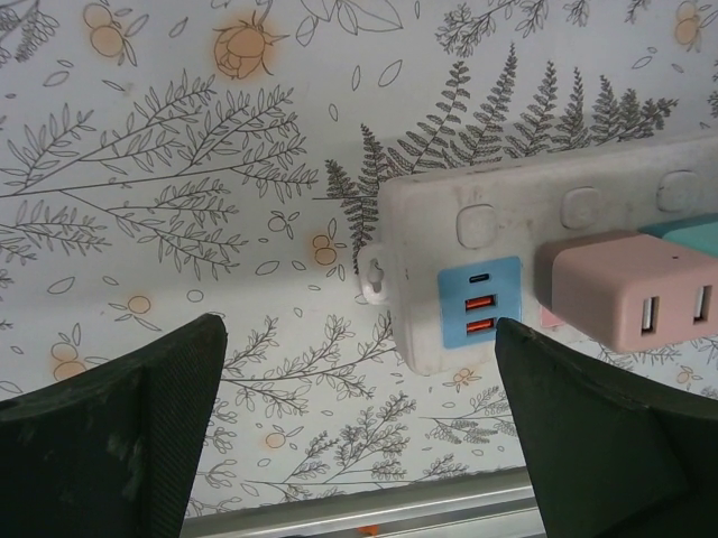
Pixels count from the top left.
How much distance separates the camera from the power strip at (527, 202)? 16.2 centimeters
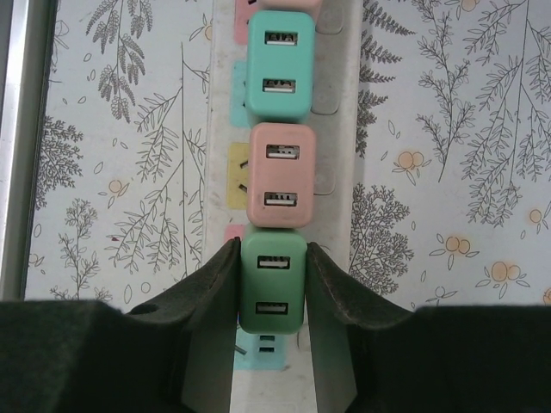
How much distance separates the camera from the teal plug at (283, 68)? 12.7 centimeters
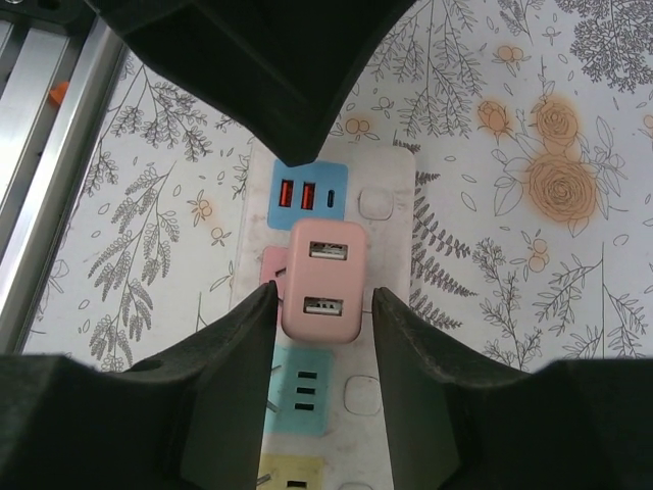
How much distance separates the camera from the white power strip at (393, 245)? 18.0 centimeters
